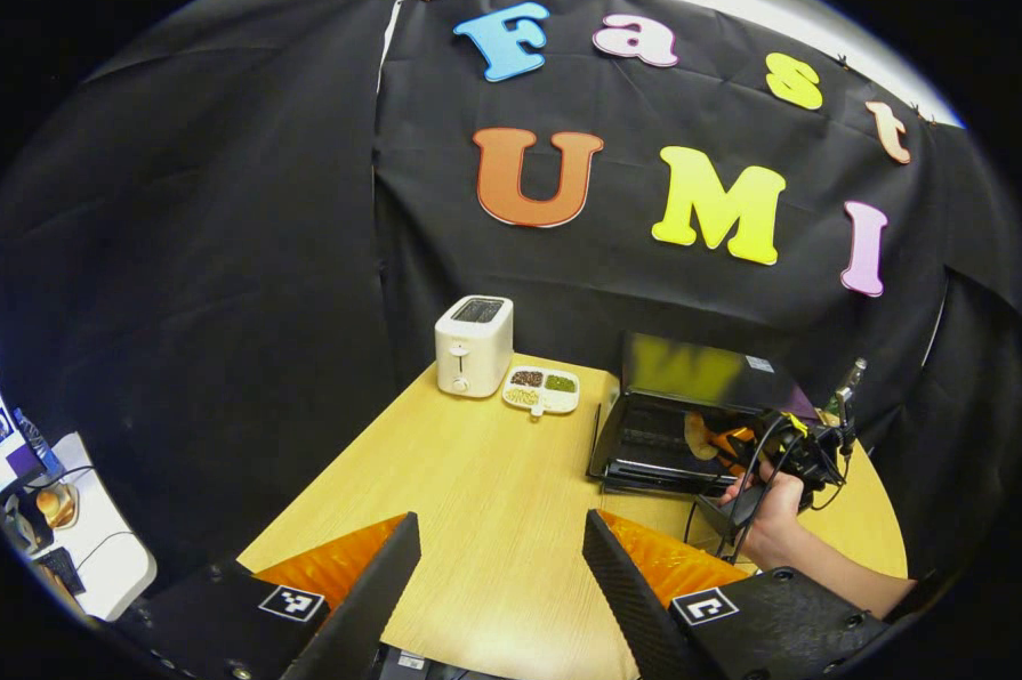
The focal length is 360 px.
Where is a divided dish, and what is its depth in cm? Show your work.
Pixel: (541, 389)
Edge pixels: (503, 387), (579, 398)
Apparent size = sqrt((579 - 503)**2 + (398 - 387)**2) = 77 px
Physical size ~ 14.5 cm
Depth = focal length * physical size / apparent size = 360 * 14.5 / 77 = 67.8 cm
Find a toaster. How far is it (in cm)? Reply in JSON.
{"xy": [474, 345], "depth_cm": 61.1}
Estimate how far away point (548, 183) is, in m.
0.750
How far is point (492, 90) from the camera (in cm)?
63.7
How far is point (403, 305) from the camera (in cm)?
93.7
